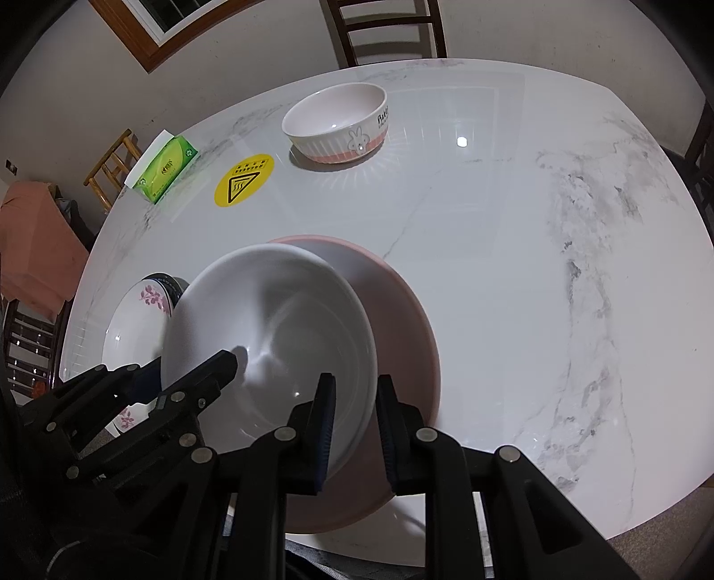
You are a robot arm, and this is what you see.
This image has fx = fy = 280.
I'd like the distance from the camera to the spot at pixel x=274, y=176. About 0.299 metres.
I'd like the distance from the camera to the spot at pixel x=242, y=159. About 0.345 metres.
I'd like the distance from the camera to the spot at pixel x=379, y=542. About 0.143 metres.
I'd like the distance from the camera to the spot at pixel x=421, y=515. About 0.144 metres.
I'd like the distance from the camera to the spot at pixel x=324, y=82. About 0.386 metres.
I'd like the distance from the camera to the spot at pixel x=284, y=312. About 0.156 metres.
